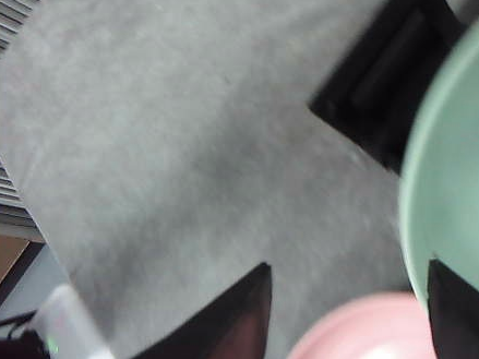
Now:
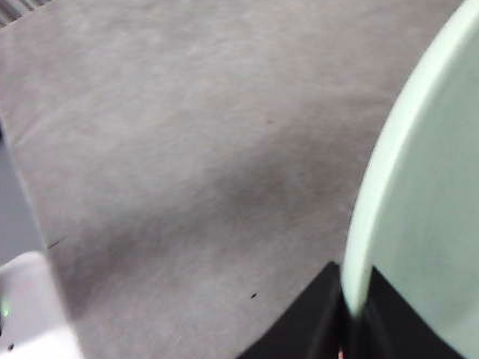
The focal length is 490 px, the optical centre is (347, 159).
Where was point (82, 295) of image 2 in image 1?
[108, 315]
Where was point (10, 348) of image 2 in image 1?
out of view
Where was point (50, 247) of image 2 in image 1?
[71, 276]
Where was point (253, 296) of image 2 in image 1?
hidden
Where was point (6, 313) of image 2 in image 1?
[53, 350]
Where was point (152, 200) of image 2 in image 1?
[142, 202]
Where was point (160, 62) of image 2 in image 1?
[115, 59]
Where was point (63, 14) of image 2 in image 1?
[28, 46]
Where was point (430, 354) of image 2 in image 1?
on the gripper
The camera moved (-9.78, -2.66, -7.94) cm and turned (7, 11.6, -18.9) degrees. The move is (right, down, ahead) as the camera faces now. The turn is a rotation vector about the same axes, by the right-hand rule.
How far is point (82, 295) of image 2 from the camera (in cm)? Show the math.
Same point in image 1: (108, 315)
Lens distortion: small
Without the rotation = (108, 315) rotated by (-7, -11.6, 18.9) degrees = (-102, 289)
Shift in x = -102 - 82 = -184 px
Pixels from centre = -102 - 347 = -449 px
Depth = (focal length × move right - pixels from centre × move ahead) / shift = (490 × (-9.78) - (-449) × (-7.94)) / (-184) = (-4792.2 - 3565.06) / (-184) = -8357.26 / (-184) = 45.4 cm
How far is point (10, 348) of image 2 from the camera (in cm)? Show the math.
Same point in image 1: out of view, so can't triangulate
Depth by eye ≈ 44.4 cm
